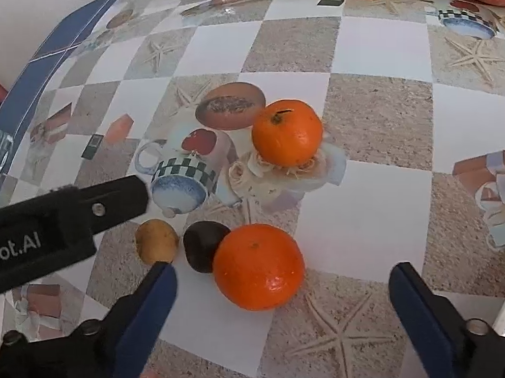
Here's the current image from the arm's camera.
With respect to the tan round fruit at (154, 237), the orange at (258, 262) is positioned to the right in the frame.
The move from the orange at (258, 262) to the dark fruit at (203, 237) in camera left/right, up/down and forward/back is 1 inch left, 0 inches up and 1 inch forward.
